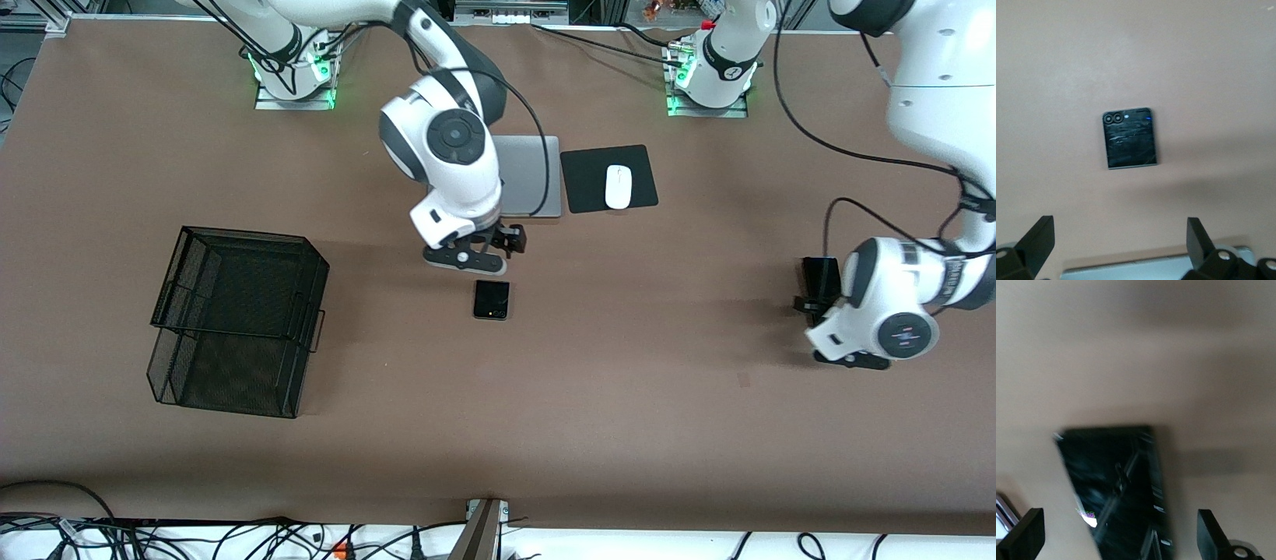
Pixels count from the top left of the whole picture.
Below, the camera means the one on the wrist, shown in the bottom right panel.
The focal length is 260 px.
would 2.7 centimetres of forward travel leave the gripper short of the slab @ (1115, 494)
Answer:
yes
